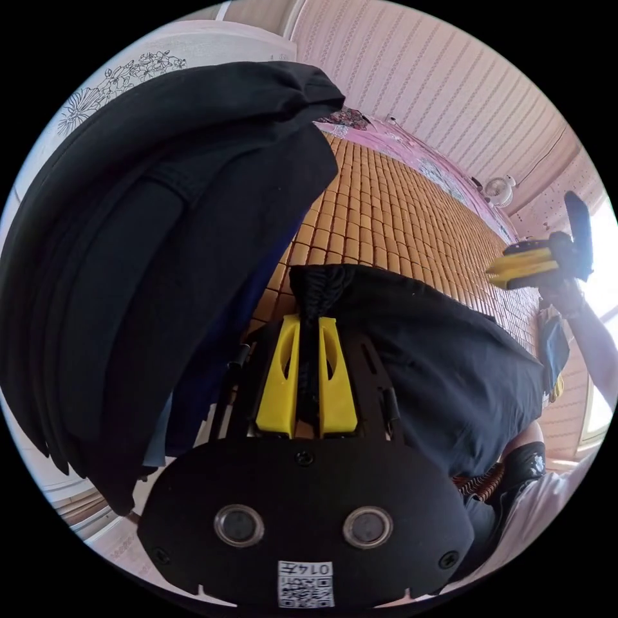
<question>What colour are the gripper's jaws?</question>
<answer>The gripper's jaws are yellow.</answer>
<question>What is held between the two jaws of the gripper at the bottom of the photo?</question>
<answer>A piece of black fabric.</answer>
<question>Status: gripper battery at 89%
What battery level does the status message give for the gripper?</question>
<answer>The gripper battery is at 89%.</answer>
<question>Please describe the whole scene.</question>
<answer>A hand-held gripper is holding some black cloth over a brown mat made of small tiles, with a stack of dark fabric to the left. A second gripper is held up on the right by a person near a bright window. The room has pale pinkish patterned walls, and a small fan stands in the background.</answer>
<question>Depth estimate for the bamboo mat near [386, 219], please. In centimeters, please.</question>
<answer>31.3</answer>
